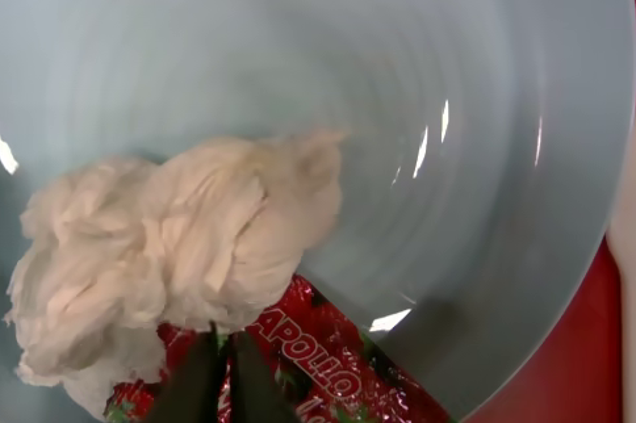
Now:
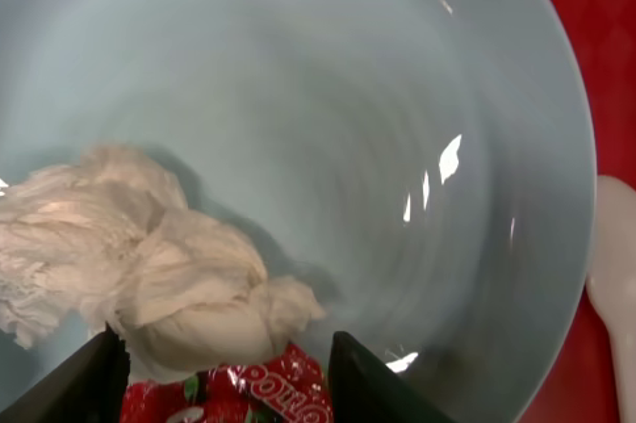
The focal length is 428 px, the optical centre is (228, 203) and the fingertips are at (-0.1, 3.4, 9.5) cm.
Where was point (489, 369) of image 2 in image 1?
[492, 320]
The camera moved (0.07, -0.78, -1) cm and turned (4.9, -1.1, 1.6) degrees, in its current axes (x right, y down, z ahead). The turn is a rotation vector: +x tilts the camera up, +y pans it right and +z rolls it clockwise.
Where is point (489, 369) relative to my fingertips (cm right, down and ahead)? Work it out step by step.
Same point in image 1: (492, 320)
Lens distortion: small
Without the rotation = (492, 320) rotated by (-4.9, 1.1, -1.6) degrees = (515, 354)
Shift in x = 515 - 489 = 26 px
Pixels from centre = 515 - 228 = 287 px
Depth = (focal length * move right - pixels from centre * move ahead) / shift = (428 * 0.07 - 287 * (-1)) / 26 = (29.96 - (-287)) / 26 = 316.96 / 26 = 12.2 cm
Right of the camera = (x - centre x) * depth / focal length = (489 - 228) * 12.2 / 428 = 7.4 cm
Down from the camera = (y - centre y) * depth / focal length = (369 - 203) * 12.2 / 428 = 4.7 cm
From the fingertips = (right, down, depth) - fingertips = (7.4, 4.7, 12.2) - (-0.1, 3.4, 9.5) = (7.5, 1.3, 2.7) cm
If I closed now, would that point be between the fingertips? no
